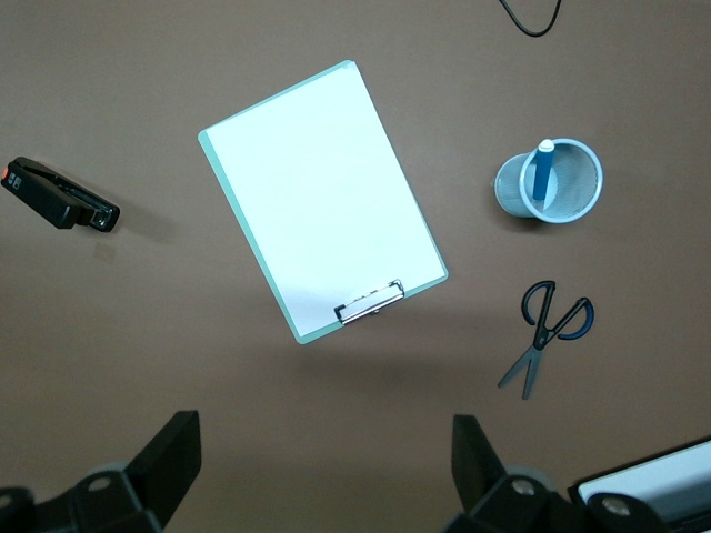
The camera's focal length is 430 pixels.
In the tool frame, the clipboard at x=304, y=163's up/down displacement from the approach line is 5.8 inches up.
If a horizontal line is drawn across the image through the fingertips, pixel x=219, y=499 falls below it.
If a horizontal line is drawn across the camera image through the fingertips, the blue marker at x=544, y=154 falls above it.
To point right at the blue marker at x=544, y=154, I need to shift 8.1 inches to the right and 5.6 inches up.
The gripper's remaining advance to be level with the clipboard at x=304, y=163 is 16.2 inches.
